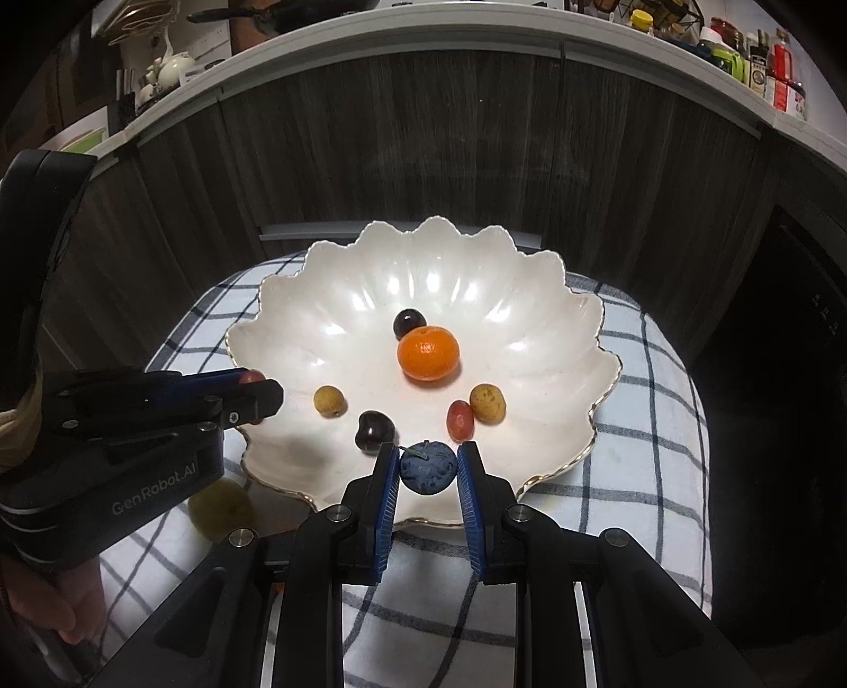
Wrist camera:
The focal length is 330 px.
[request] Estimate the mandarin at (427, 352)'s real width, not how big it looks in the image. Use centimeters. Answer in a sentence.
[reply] The width across the mandarin at (427, 352) works out to 4.6 cm.
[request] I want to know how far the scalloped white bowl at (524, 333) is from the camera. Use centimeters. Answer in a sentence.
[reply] The scalloped white bowl at (524, 333) lies at roughly 27.3 cm from the camera.
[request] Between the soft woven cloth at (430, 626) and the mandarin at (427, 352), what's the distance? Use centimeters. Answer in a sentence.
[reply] A straight line from the soft woven cloth at (430, 626) to the mandarin at (427, 352) would be 18.7 cm long.
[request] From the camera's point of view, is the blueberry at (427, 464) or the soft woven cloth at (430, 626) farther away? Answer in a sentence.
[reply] As for the soft woven cloth at (430, 626) and the blueberry at (427, 464), the farther away is the soft woven cloth.
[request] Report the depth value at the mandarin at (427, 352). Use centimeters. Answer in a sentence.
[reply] Measured from the camera, the mandarin at (427, 352) is 23.5 cm away.
